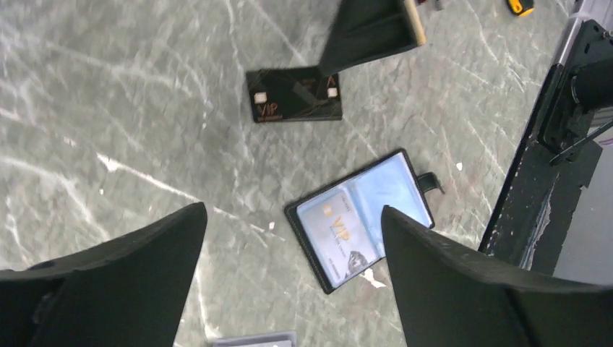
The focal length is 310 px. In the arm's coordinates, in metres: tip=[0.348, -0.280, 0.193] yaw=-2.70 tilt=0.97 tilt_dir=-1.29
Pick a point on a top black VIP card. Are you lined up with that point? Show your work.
Top black VIP card: pixel (294, 95)
Where the gripper would land if lowered straight down: (258, 203)
Gap right in the picture ≈ 0.034 m
Gap up in the picture ≈ 0.113 m
Picture right, in the arm's axes = (cos(yaw), sin(yaw)) = (cos(-2.70), sin(-2.70)) = (-0.904, -0.427)
Picture up, in the arm's axes = (-sin(yaw), cos(yaw)) = (0.427, -0.904)
Move = gap right × picture right + gap up × picture up = 0.034 × (-0.904, -0.427) + 0.113 × (0.427, -0.904) = (0.018, -0.117) m
Goal = tip + move = (0.348, -0.280) + (0.018, -0.117) = (0.366, -0.397) m
Distance to move = √(0.018² + (-0.117)²) = 0.118 m
Lined up (within 0.02 m)? 0.118 ≥ 0.02, so no
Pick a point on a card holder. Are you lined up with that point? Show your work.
Card holder: pixel (356, 193)
Where the gripper would land if lowered straight down: (258, 203)
Gap right in the picture ≈ 0.106 m
Gap up in the picture ≈ 0.012 m
Picture right, in the arm's axes = (cos(yaw), sin(yaw)) = (cos(-2.70), sin(-2.70)) = (-0.904, -0.427)
Picture up, in the arm's axes = (-sin(yaw), cos(yaw)) = (0.427, -0.904)
Move = gap right × picture right + gap up × picture up = 0.106 × (-0.904, -0.427) + 0.012 × (0.427, -0.904) = (-0.091, -0.056) m
Goal = tip + move = (0.348, -0.280) + (-0.091, -0.056) = (0.257, -0.336) m
Distance to move = √((-0.091)² + (-0.056)²) = 0.107 m
Lined up (within 0.02 m)? 0.107 ≥ 0.02, so no
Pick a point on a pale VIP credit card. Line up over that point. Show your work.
Pale VIP credit card: pixel (341, 242)
Where the gripper would land if lowered straight down: (258, 203)
Gap right in the picture ≈ 0.090 m
Gap up in the picture ≈ -0.041 m
Picture right, in the arm's axes = (cos(yaw), sin(yaw)) = (cos(-2.70), sin(-2.70)) = (-0.904, -0.427)
Picture up, in the arm's axes = (-sin(yaw), cos(yaw)) = (0.427, -0.904)
Move = gap right × picture right + gap up × picture up = 0.090 × (-0.904, -0.427) + (-0.041) × (0.427, -0.904) = (-0.099, -0.001) m
Goal = tip + move = (0.348, -0.280) + (-0.099, -0.001) = (0.249, -0.281) m
Distance to move = √((-0.099)² + (-0.001)²) = 0.099 m
Already lined up (within 0.02 m)? 0.099 ≥ 0.02, so no
